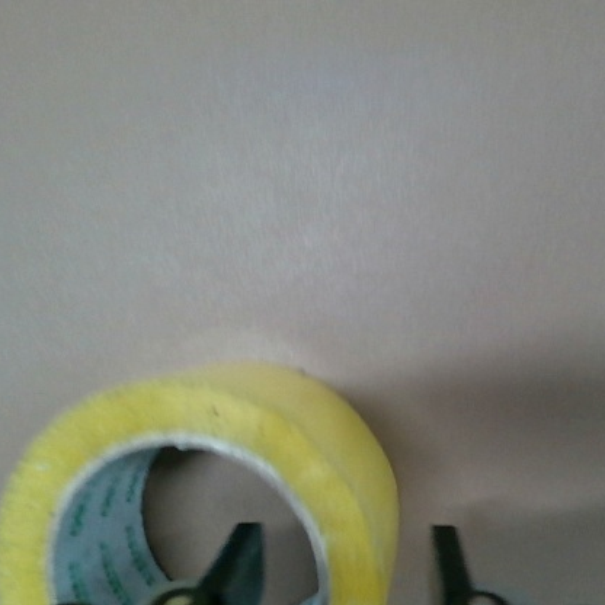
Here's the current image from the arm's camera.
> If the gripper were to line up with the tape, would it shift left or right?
left
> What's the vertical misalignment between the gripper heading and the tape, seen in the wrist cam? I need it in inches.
0.2 up
